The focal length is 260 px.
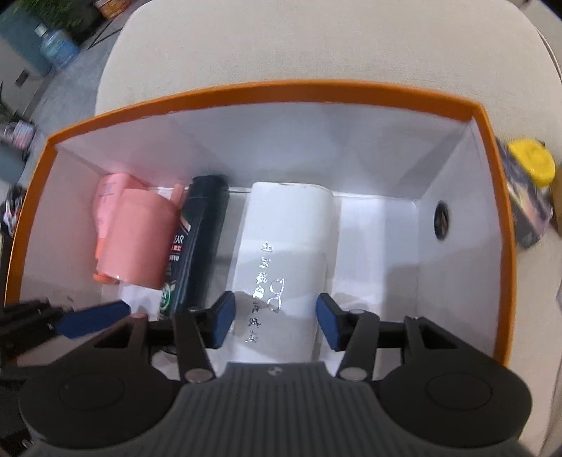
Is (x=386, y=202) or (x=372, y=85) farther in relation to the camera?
(x=386, y=202)

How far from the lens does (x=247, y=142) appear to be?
0.458ft

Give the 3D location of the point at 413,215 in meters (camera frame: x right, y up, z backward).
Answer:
(0.103, 0.017, -0.179)

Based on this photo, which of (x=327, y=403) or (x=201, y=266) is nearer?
(x=327, y=403)

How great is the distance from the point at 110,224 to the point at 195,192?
0.263 feet

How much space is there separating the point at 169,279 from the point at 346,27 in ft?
0.813

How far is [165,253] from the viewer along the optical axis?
18.4 cm

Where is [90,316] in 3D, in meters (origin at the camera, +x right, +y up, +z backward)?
(-0.119, -0.050, -0.130)

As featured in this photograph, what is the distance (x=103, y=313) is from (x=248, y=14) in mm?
281

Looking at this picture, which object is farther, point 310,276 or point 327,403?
point 310,276

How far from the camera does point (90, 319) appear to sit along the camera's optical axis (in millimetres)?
129

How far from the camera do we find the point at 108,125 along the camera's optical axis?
0.127 meters

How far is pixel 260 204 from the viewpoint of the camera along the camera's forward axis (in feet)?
0.452

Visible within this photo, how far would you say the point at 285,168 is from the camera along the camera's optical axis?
149 mm

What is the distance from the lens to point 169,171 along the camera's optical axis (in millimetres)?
191

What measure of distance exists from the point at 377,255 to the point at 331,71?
0.146 m

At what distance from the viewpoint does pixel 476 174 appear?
0.291ft

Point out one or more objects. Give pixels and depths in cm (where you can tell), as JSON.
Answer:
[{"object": "white case", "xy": [281, 260], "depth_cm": 12.8}, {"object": "yellow lid", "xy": [530, 165]}]
